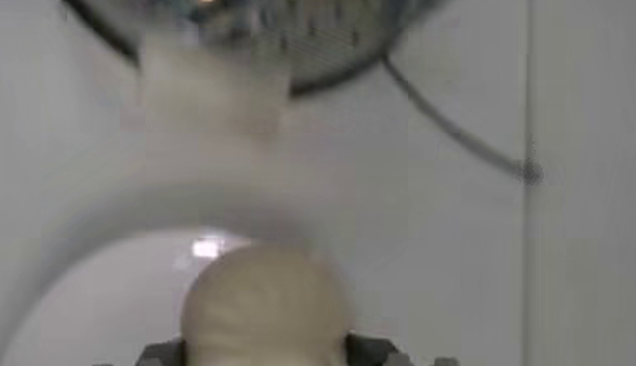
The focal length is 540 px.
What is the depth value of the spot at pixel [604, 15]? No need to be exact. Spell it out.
fifty-six centimetres

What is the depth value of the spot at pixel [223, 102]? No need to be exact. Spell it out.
thirty centimetres

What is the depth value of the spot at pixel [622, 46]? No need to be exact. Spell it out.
fifty-three centimetres

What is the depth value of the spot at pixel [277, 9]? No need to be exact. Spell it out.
thirty-eight centimetres

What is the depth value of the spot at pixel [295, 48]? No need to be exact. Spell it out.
thirty-eight centimetres

